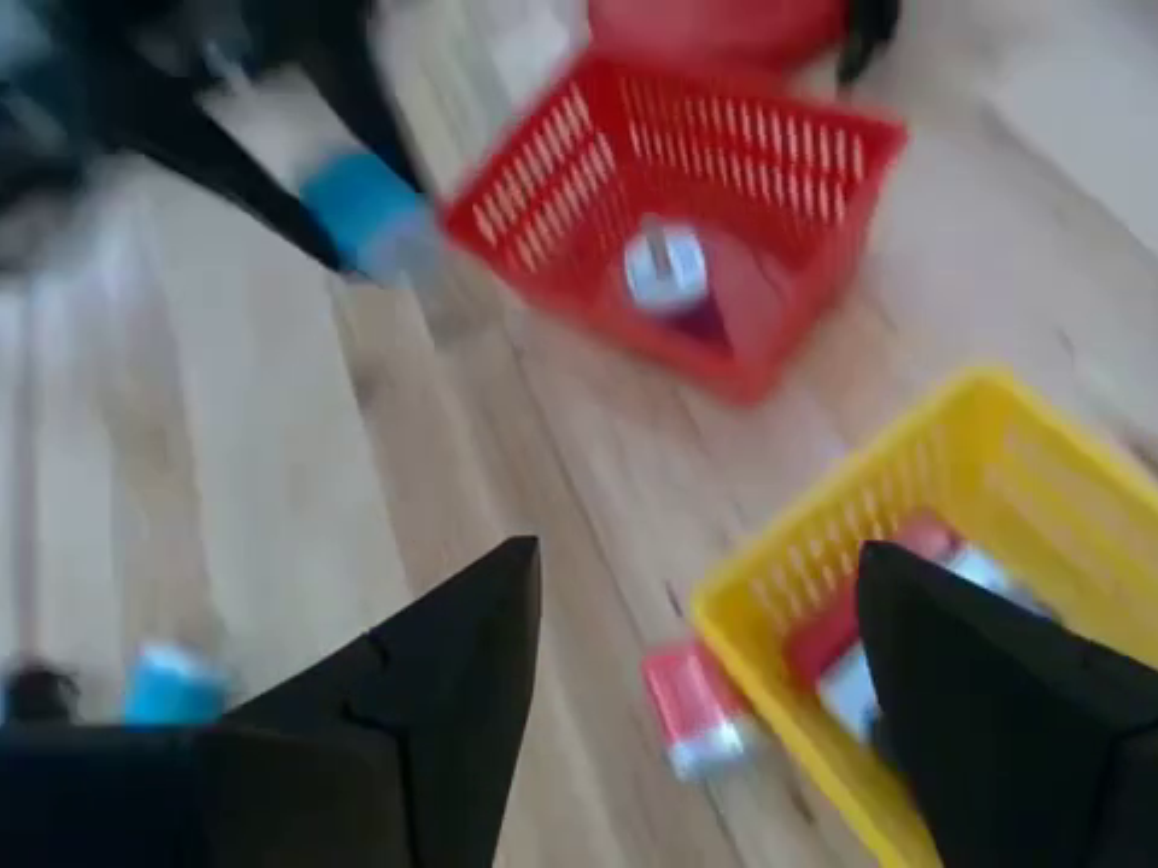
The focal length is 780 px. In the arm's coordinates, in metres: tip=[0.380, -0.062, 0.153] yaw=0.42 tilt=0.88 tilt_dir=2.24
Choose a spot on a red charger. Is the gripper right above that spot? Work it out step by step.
Red charger: at (696, 707)
Where the gripper would land: (788, 699)
Offset right in the image ~ -0.030 m
Offset up in the image ~ 0.002 m
Image right, in the arm's axes = (cos(yaw), sin(yaw)) = (cos(0.42), sin(0.42)) = (0.913, 0.408)
Image up, in the arm's axes = (-sin(yaw), cos(yaw)) = (-0.408, 0.913)
Move = offset right * image right + offset up * image up = -0.030 * (0.913, 0.408) + 0.002 * (-0.408, 0.913) = (-0.028, -0.010) m
New position = tip + move = (0.380, -0.062) + (-0.028, -0.010) = (0.352, -0.072) m
Length of the move = sqrt((-0.028)**2 + (-0.010)**2) = 0.030 m
Lined up (within 0.02 m)? 0.030 >= 0.02, so no
